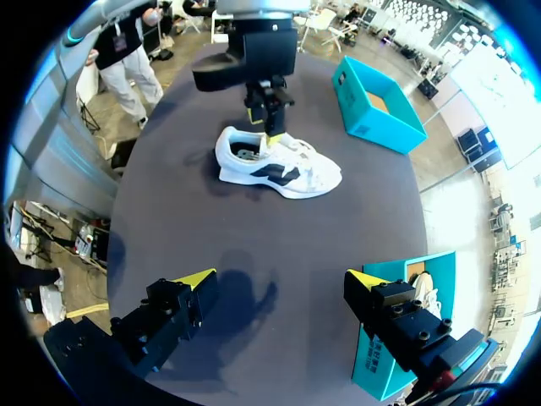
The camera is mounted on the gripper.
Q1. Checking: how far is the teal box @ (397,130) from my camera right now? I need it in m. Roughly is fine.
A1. Close to 0.46 m.

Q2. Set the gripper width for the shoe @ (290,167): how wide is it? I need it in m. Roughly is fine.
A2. That'd be about 0.12 m.

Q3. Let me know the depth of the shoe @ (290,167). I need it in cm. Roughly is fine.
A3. 34 cm.

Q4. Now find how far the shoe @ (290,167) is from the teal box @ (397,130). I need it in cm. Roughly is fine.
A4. I'd say 43 cm.

